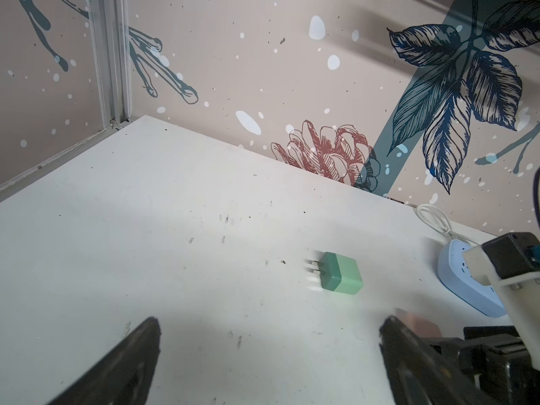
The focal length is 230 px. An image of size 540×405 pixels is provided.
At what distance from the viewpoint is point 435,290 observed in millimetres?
355

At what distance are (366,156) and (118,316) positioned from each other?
1.684 feet

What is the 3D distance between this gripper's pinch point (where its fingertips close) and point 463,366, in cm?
18.6

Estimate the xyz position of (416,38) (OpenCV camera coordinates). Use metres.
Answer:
(0.259, -0.271, 0.397)

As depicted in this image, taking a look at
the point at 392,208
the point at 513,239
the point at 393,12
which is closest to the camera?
the point at 513,239

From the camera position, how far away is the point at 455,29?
0.386 m

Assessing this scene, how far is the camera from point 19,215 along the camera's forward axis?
0.242m

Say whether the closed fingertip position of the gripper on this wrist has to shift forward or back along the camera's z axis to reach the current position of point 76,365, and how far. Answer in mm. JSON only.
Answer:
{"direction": "forward", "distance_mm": 78}

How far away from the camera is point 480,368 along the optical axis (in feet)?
0.591

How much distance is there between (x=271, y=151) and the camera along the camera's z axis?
1.726 feet

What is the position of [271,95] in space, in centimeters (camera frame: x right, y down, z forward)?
(0.2, -20.6, 46.3)

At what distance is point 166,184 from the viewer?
0.345m

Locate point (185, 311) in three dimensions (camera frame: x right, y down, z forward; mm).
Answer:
(-83, 99, 224)

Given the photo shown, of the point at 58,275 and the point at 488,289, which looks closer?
the point at 58,275

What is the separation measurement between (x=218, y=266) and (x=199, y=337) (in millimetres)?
75

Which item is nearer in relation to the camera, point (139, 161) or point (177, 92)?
point (139, 161)

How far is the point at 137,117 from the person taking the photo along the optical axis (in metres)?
0.502

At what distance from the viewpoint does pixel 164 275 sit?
0.244 meters

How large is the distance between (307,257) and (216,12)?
41.7cm

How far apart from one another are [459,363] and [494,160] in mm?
521

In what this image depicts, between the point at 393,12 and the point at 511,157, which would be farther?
the point at 511,157

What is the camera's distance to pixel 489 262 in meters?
0.203

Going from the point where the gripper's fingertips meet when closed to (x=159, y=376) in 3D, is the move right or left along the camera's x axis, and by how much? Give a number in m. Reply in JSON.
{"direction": "left", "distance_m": 0.087}

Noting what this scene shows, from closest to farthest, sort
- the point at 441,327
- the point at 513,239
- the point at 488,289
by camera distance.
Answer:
the point at 513,239, the point at 441,327, the point at 488,289

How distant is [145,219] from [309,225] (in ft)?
0.788

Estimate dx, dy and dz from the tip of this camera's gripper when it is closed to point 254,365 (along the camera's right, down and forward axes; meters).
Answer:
(-0.013, 0.089, 0.114)

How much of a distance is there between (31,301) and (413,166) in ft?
2.123
